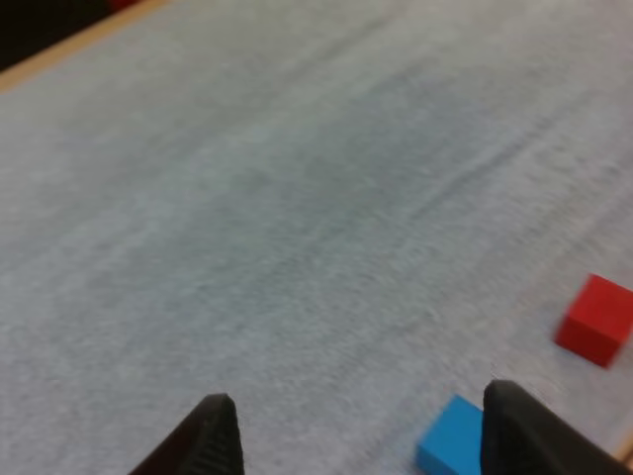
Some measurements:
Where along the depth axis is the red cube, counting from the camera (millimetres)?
approx. 386 millimetres

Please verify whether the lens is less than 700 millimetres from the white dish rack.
I don't see the white dish rack anywhere in the frame.

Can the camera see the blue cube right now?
yes

